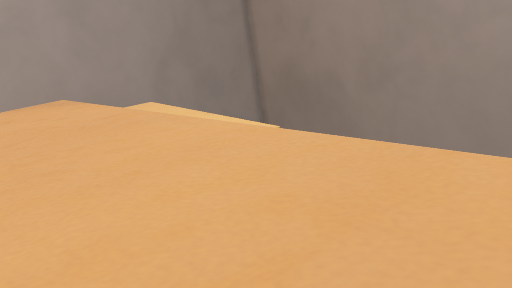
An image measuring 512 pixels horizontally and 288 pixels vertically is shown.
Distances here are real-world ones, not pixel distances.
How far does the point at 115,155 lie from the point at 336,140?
18.7 centimetres

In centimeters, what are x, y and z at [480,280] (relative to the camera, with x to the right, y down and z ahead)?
(7.1, 4.3, 15.4)

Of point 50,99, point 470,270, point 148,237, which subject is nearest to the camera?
point 470,270

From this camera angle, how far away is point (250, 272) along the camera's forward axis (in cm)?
18.2

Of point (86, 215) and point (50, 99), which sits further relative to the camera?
point (50, 99)

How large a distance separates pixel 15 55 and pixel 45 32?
154mm

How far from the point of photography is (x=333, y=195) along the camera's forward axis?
246 millimetres

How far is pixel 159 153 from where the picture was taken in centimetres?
39.4

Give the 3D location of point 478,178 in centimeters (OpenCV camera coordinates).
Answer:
(10.9, 1.7, 23.9)

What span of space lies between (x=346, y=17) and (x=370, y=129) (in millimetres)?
486

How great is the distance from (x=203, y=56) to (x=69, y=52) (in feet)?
2.16

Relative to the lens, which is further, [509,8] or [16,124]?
[509,8]

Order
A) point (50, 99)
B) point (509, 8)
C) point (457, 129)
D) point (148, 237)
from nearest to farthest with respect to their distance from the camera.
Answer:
point (148, 237) < point (509, 8) < point (457, 129) < point (50, 99)

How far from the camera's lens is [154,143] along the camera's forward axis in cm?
43.5

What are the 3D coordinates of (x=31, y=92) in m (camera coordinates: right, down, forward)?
(-0.932, -0.214, 2.023)

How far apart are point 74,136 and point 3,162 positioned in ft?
0.30

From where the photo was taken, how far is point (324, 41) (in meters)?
2.19

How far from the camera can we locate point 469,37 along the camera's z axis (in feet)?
5.38

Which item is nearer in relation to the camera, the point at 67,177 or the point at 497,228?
the point at 497,228

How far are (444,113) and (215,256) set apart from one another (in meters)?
1.75

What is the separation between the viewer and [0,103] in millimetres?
1961

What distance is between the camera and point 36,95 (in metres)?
2.04

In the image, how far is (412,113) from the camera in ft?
6.25
